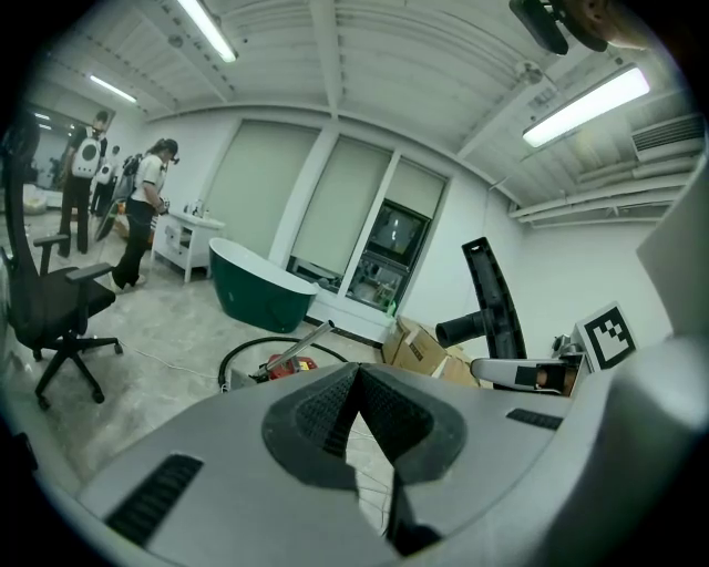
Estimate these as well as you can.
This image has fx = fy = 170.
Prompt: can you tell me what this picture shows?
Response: a fisheye view from a gripper in a bright room with a green bathtub, an office chair, cardboard boxes, some vacuum-like parts and a few people in the background.

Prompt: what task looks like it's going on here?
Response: handling vacuum cleaner parts

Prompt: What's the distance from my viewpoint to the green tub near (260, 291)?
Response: About 1.41 m

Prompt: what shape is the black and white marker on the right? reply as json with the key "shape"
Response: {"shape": "square"}

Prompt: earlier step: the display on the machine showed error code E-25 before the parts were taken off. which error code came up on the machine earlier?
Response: E-25

